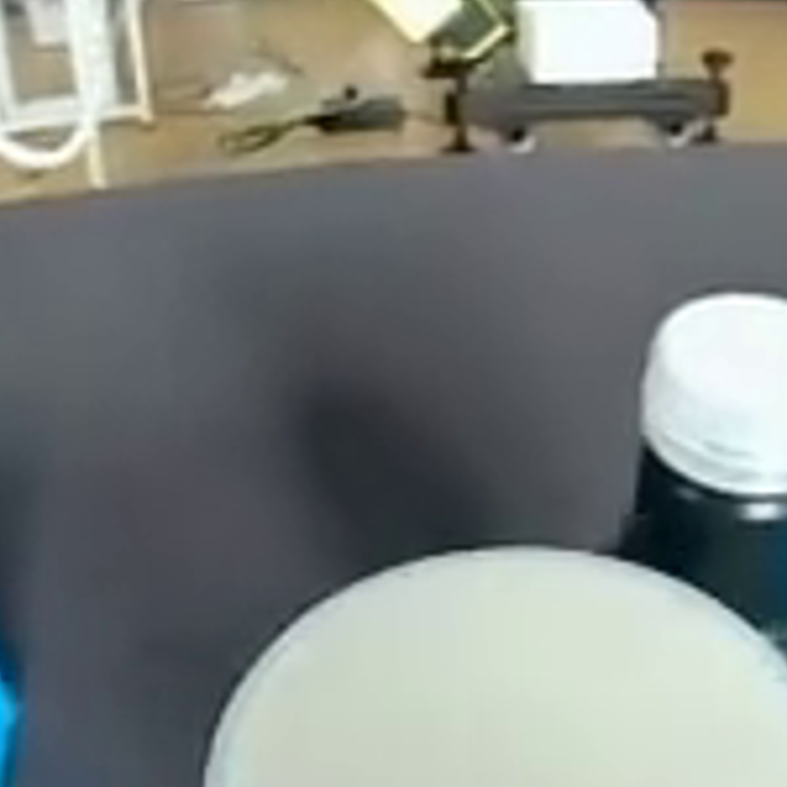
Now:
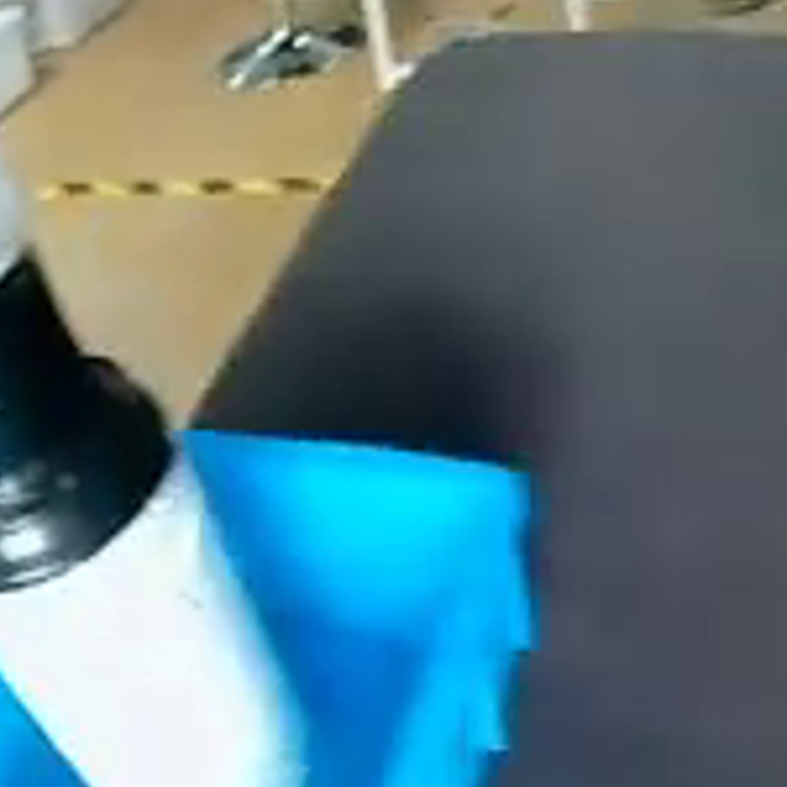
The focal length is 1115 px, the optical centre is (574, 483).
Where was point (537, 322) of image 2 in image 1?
[10, 462]
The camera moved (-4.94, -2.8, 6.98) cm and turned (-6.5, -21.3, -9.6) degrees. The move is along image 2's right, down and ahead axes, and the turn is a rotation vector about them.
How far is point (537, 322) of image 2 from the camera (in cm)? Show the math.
Match in image 1: (10, 462)
Lens distortion: too large to triangulate
Depth ~ 44.8 cm
